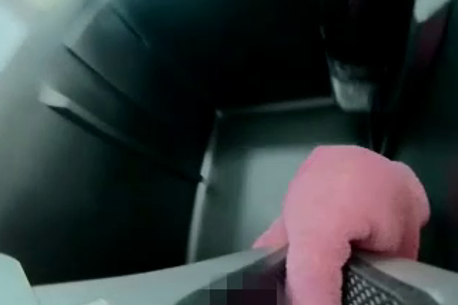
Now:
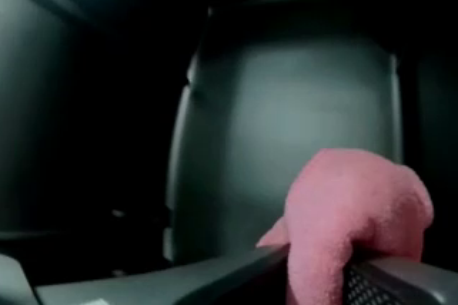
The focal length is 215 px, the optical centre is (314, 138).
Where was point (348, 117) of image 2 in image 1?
hidden
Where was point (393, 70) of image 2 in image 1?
hidden
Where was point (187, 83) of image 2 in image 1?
[201, 179]
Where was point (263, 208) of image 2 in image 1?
hidden
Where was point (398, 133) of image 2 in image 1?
hidden
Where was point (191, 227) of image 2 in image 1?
hidden
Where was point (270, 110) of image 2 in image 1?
[275, 206]
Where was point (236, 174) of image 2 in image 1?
hidden
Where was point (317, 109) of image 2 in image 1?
hidden
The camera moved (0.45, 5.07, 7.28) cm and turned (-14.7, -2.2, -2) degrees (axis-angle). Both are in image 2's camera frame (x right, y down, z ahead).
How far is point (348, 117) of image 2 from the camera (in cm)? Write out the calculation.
Match in image 1: hidden, so can't triangulate
Depth by eye ≈ 22.9 cm
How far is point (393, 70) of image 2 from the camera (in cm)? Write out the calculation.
Match in image 1: hidden, so can't triangulate
Depth by eye ≈ 22.6 cm
